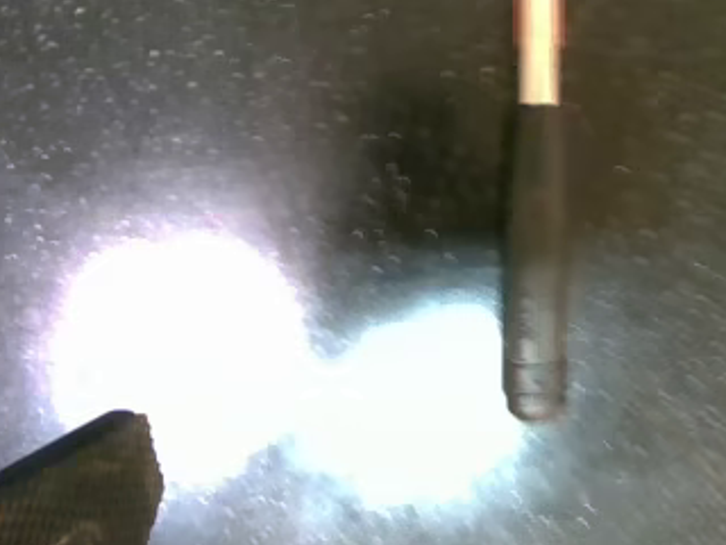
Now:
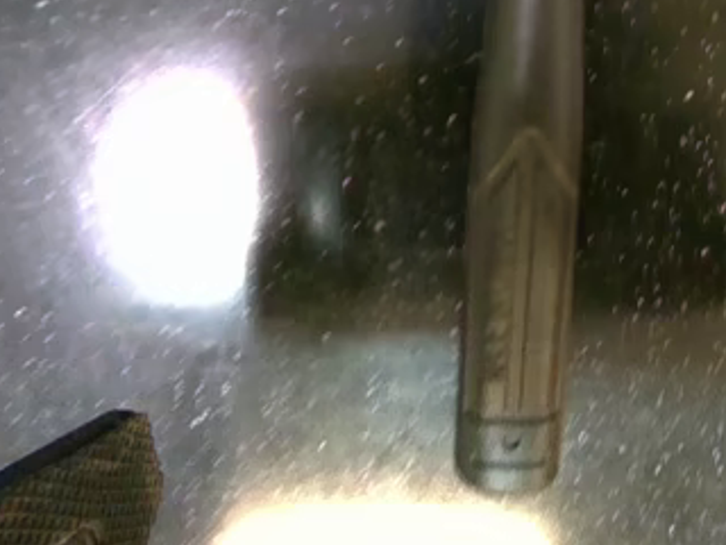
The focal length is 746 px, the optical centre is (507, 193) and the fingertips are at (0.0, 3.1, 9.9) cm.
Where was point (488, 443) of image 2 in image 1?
[524, 381]
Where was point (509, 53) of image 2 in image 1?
[533, 160]
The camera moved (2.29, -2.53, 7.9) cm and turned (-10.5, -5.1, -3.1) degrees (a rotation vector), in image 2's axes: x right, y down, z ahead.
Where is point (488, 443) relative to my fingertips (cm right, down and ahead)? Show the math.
In image 1: (524, 381)
Lens distortion: small
With the camera's turn undone = (524, 381) rotated by (10.5, 5.1, 3.1) degrees = (583, 244)
Disparity in y = 244 - 443 = -199 px
Pixels from centre = 244 - 193 = 51 px
Depth = (focal length · move down - pixels from centre · move ahead) / disparity = (746 · (-2.53) - 51 · 7.9) / (-199) = (-1887.38 - 402.9) / (-199) = -2290.28 / (-199) = 11.5 cm
Right of the camera = (x - centre x) · depth / focal length = (488 - 507) · 11.5 / 746 = -0.3 cm
Down from the camera = (y - centre y) · depth / focal length = (443 - 193) · 11.5 / 746 = 3.9 cm
From the fingertips = (right, down, depth) - fingertips = (-0.3, 3.9, 11.5) - (0.0, 3.1, 9.9) = (-0.3, 0.8, 1.6) cm
If I closed now, would that point be between the fingertips? maybe
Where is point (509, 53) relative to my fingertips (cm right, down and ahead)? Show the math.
In image 1: (533, 160)
Lens distortion: small
With the camera's turn undone = (533, 160) rotated by (10.5, 5.1, 3.1) degrees = (607, 23)
Disparity in x = 607 - 509 = 98 px
Pixels from centre = 607 - 507 = 100 px
Depth = (focal length · move right - pixels from centre · move ahead) / disparity = (746 · 2.29 - 100 · 7.9) / 98 = (1708.34 - 790) / 98 = 918.34 / 98 = 9.4 cm
Right of the camera = (x - centre x) · depth / focal length = (509 - 507) · 9.4 / 746 = 0.0 cm
Down from the camera = (y - centre y) · depth / focal length = (53 - 193) · 9.4 / 746 = -1.8 cm
From the fingertips = (right, down, depth) - fingertips = (0.0, -1.8, 9.4) - (0.0, 3.1, 9.9) = (0.0, -4.9, -0.5) cm
If I closed now, would that point be between the fingertips? no
